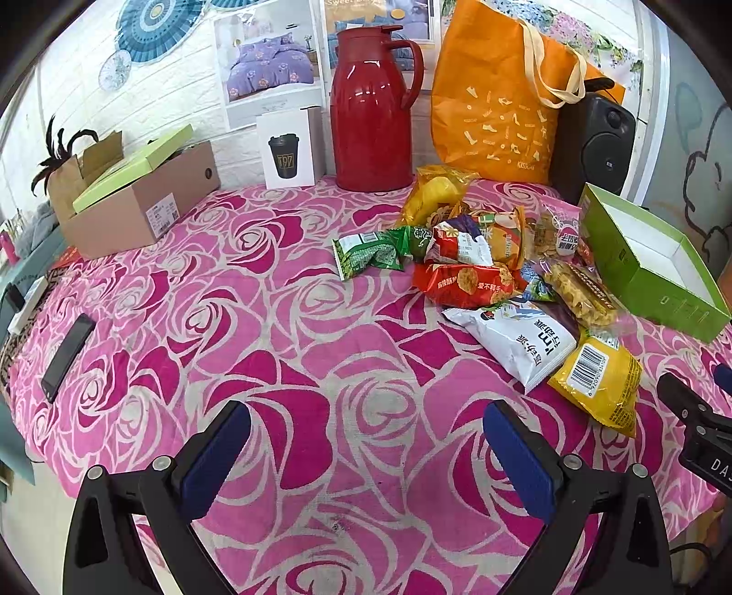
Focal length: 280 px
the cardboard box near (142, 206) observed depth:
32 cm
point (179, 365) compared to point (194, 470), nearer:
point (194, 470)
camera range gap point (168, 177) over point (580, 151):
6 cm
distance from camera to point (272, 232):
34 cm
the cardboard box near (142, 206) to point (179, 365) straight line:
31 cm
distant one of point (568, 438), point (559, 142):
point (559, 142)
